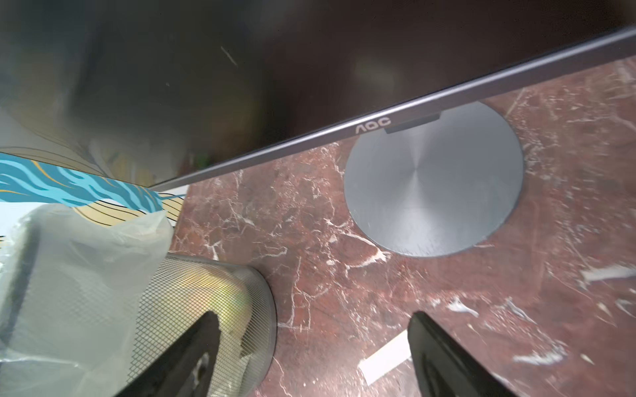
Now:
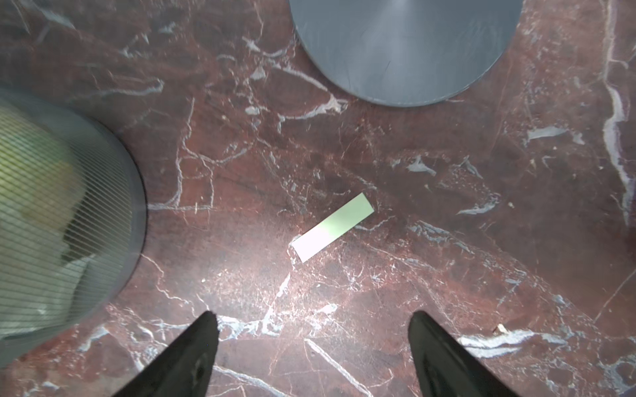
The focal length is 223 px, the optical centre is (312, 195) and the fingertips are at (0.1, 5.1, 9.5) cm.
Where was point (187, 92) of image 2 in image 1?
[297, 253]
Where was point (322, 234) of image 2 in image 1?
[381, 362]
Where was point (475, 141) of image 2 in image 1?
[515, 283]
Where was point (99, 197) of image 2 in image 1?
[257, 317]
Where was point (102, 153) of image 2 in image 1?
[259, 290]
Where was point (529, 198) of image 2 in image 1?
[614, 353]
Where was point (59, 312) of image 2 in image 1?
[236, 389]
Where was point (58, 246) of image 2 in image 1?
[239, 347]
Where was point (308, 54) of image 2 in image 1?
[358, 226]
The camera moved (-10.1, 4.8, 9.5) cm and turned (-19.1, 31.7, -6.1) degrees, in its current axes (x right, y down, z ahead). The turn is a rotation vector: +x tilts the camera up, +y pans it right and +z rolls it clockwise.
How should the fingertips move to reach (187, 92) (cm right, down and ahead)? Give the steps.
Match in image 1: (297, 253)
Lens distortion: small, but non-square pixels can throw off triangulation
Estimated depth ≈ 20.4 cm
Right of the camera ≈ -11.4 cm
Down from the camera ≈ -8.7 cm
Offset = (right, down, depth) − fingertips = (-11.4, -8.7, 20.4) − (0.1, 5.1, 9.5) = (-11.5, -13.8, 10.9) cm
If I closed now, would that point be between the fingertips? no
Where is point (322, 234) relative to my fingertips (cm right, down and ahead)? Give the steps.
Match in image 1: (381, 362)
Lens distortion: small
With the camera's turn undone = (381, 362) rotated by (19.1, -31.7, 6.1) degrees = (241, 265)
Shift in x = 241 − 322 = -81 px
Pixels from centre = 241 − 312 = -71 px
Depth = (focal length × move right − pixels from centre × move ahead) / shift = (223 × (-10.1) − (-71) × 9.5) / (-81) = (-2252.3 − (-674.5)) / (-81) = -1577.8 / (-81) = 19.5 cm
Right of the camera ≈ 0.8 cm
Down from the camera ≈ 3.2 cm
Offset = (right, down, depth) − fingertips = (0.8, 3.2, 19.5) − (0.1, 5.1, 9.5) = (0.7, -1.9, 10.0) cm
If I closed now, would that point be between the fingertips? no
